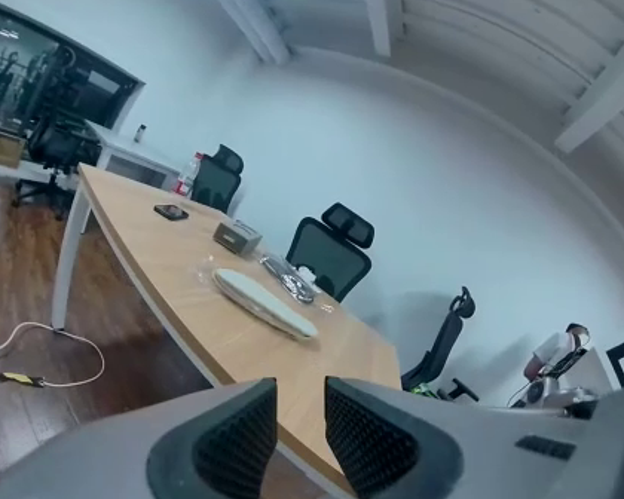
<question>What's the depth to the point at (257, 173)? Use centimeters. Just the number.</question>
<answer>218.6</answer>
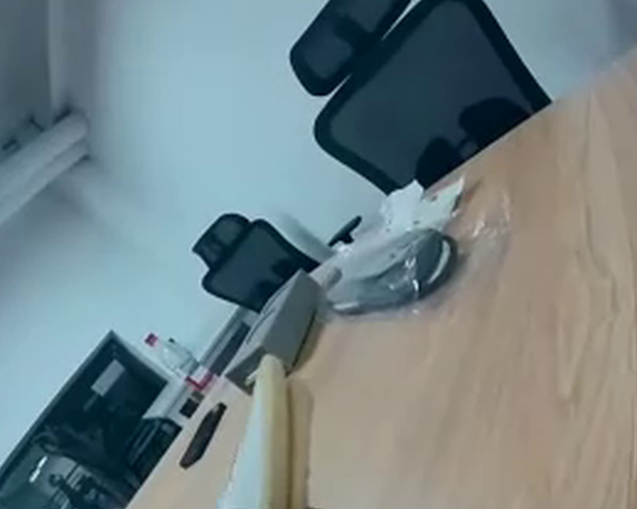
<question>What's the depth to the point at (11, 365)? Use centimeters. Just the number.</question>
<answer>209.1</answer>
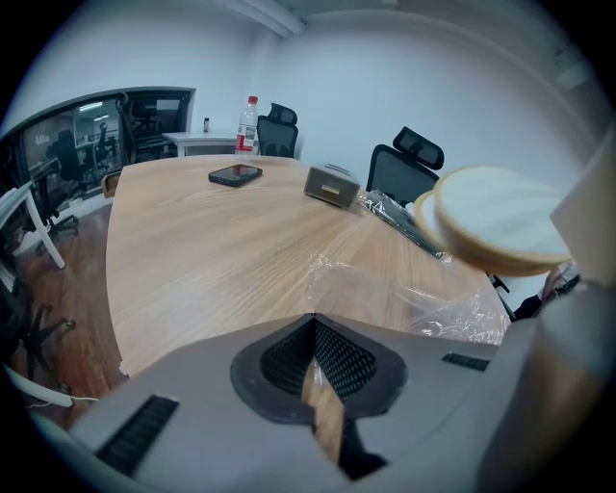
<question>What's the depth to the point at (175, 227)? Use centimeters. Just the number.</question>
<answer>14.0</answer>
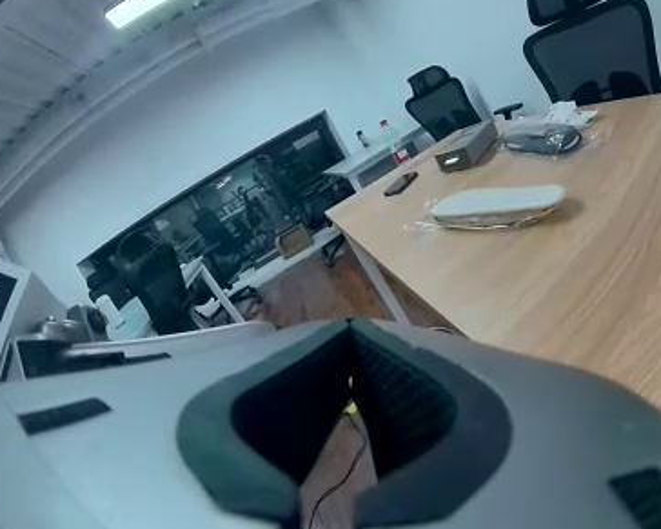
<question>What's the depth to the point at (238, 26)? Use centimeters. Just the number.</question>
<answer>190.5</answer>
